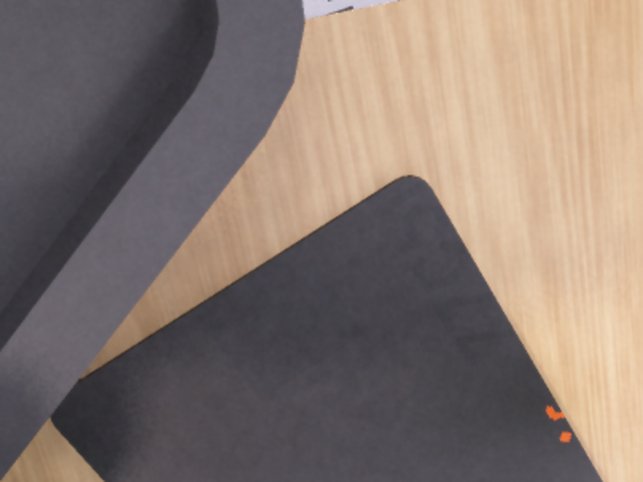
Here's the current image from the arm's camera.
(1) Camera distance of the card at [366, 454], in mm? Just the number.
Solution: 127
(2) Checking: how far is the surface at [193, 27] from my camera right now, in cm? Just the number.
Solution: 10.4
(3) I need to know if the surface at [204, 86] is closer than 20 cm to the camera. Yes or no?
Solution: Yes.
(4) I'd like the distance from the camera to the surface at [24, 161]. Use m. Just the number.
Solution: 0.106
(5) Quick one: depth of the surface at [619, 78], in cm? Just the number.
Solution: 11.7
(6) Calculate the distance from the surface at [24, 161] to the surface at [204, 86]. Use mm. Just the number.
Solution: 27
